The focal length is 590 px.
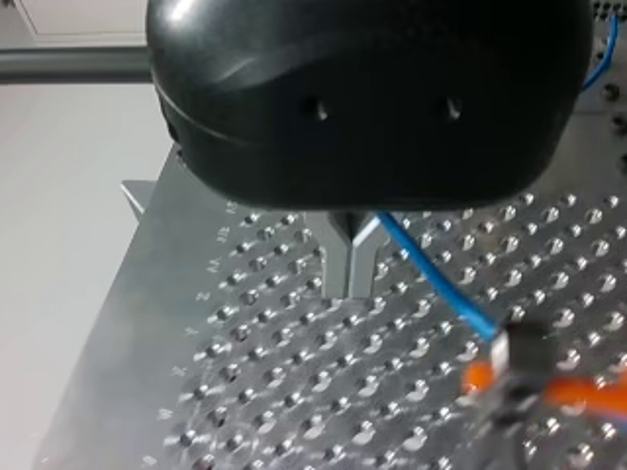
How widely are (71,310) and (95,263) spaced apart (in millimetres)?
118

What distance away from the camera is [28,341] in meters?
1.14

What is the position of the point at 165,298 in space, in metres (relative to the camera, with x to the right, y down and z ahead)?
(-0.072, 0.031, 0.287)

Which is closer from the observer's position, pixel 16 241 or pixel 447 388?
pixel 447 388

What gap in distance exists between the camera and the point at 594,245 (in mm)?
283

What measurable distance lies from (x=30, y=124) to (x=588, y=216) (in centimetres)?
158.5

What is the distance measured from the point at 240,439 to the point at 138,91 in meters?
1.53

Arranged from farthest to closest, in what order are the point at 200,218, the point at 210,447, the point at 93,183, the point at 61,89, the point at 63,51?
the point at 61,89
the point at 93,183
the point at 63,51
the point at 200,218
the point at 210,447

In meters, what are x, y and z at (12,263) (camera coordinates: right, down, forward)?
(-0.649, 0.062, 1.280)

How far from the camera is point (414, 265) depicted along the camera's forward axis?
0.28 metres

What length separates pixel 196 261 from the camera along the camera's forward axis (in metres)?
0.30

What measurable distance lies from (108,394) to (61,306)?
1031mm

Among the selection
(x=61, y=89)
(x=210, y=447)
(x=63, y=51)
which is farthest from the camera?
(x=61, y=89)

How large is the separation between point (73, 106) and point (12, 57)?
1.19 m

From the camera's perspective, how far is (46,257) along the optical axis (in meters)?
1.28

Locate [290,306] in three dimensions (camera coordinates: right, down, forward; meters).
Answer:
(-0.011, 0.034, 0.278)

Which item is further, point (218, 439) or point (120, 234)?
point (120, 234)

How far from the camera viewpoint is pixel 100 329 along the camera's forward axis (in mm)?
280

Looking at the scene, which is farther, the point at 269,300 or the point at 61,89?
the point at 61,89

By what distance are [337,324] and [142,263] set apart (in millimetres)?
109

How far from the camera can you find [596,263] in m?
0.28

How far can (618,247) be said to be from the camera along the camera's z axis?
0.918 feet

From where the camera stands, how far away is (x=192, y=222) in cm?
31.9
